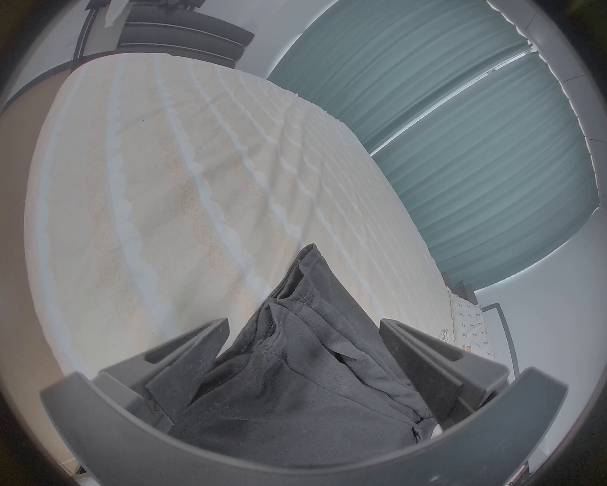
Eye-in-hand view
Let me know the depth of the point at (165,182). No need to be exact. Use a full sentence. From the viewpoint of this photo, the point at (165,182) is 12 centimeters away.
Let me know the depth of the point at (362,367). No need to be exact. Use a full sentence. From the viewpoint of this photo, the point at (362,367) is 15 centimeters away.
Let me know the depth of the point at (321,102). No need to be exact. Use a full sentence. From the viewpoint of this photo, the point at (321,102) is 133 centimeters away.
